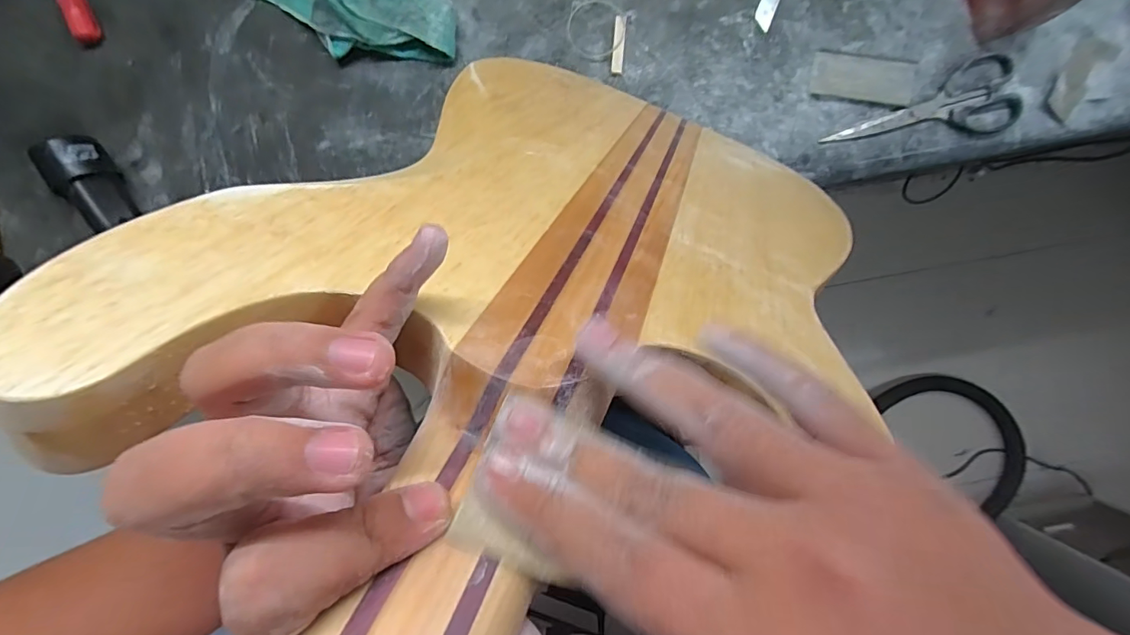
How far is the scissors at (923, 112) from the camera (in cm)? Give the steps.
Edge pixels: (818, 143), (1012, 65)
Actual size across the view ≈ 20.6 cm
Size in the image = √((1012 - 818)² + (143 - 65)²) = 209 px
Focal length ≈ 480 px
Distance from the camera = focal length × actual size / size in the image = 480 × 20.6 / 209 = 47.3 cm
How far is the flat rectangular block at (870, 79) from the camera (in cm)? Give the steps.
Edge pixels: (811, 72), (914, 85)
Actual size across the view ≈ 10.2 cm
Size in the image = √((914 - 811)² + (85 - 72)²) = 104 px
Distance from the camera = focal length × actual size / size in the image = 480 × 10.2 / 104 = 47.1 cm
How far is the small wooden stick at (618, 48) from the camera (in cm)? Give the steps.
Edge pixels: (621, 14), (615, 75)
Actual size across the view ≈ 5.8 cm
Size in the image = √((621 - 615)² + (75 - 14)²) = 61 px
Distance from the camera = focal length × actual size / size in the image = 480 × 5.8 / 61 = 45.6 cm
